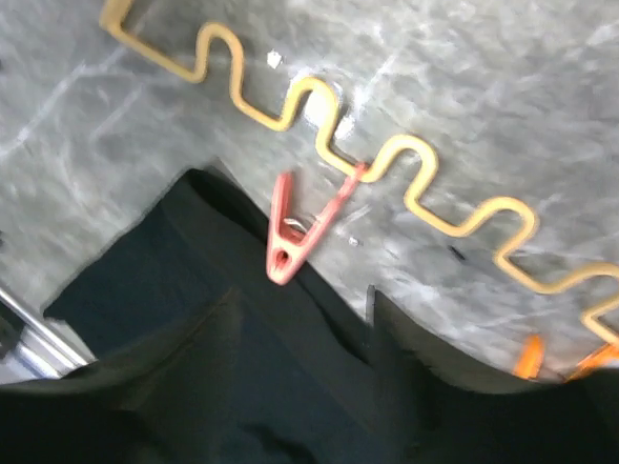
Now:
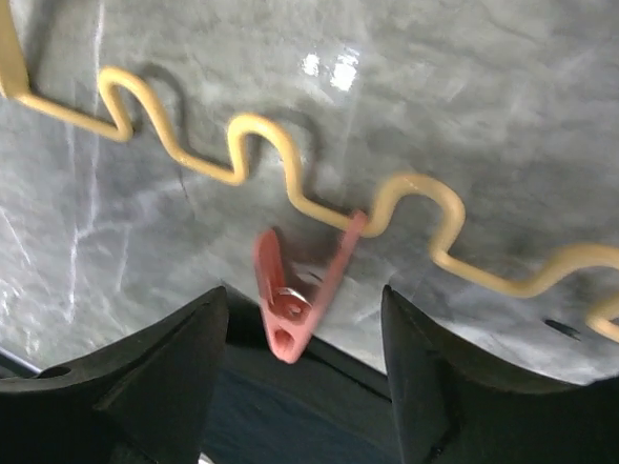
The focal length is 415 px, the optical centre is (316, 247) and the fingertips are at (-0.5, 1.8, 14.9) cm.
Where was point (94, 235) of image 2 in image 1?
[101, 77]
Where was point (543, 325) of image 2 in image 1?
[447, 250]
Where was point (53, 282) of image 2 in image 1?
[9, 111]
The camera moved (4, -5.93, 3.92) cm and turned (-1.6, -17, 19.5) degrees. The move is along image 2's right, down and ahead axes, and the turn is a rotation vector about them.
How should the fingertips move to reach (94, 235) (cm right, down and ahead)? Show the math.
Match in image 1: (101, 77)
Lens distortion: small
Without the rotation = (101, 77) rotated by (1.6, 17, -19.5) degrees = (197, 138)
Parallax in x = 197 - 94 = 103 px
Pixels from centre = 197 - 316 = -119 px
Depth = (focal length * move right - pixels from centre * move ahead) / parallax = (415 * 4 - (-119) * 3.92) / 103 = (1660 - (-466.48)) / 103 = 2126.48 / 103 = 20.6 cm
Right of the camera = (x - centre x) * depth / focal length = (94 - 316) * 20.6 / 415 = -11.0 cm
Down from the camera = (y - centre y) * depth / focal length = (235 - 247) * 20.6 / 415 = -0.6 cm
From the fingertips = (right, down, depth) - fingertips = (-11.0, -0.6, 20.6) - (-0.5, 1.8, 14.9) = (-10.5, -2.4, 5.7) cm
Between the fingers? no
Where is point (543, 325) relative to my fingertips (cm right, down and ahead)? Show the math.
Match in image 1: (447, 250)
Lens distortion: small
Without the rotation = (447, 250) rotated by (1.6, 17, -19.5) degrees = (589, 164)
Parallax in y = 164 - 325 = -161 px
Pixels from centre = 164 - 247 = -83 px
Depth = (focal length * move down - pixels from centre * move ahead) / parallax = (415 * (-5.93) - (-83) * 3.92) / (-161) = (-2460.95 - (-325.36)) / (-161) = -2135.59 / (-161) = 13.3 cm
Right of the camera = (x - centre x) * depth / focal length = (543 - 316) * 13.3 / 415 = 7.3 cm
Down from the camera = (y - centre y) * depth / focal length = (325 - 247) * 13.3 / 415 = 2.5 cm
From the fingertips = (right, down, depth) - fingertips = (7.3, 2.5, 13.3) - (-0.5, 1.8, 14.9) = (7.8, 0.7, -1.6) cm
Between the fingers? no
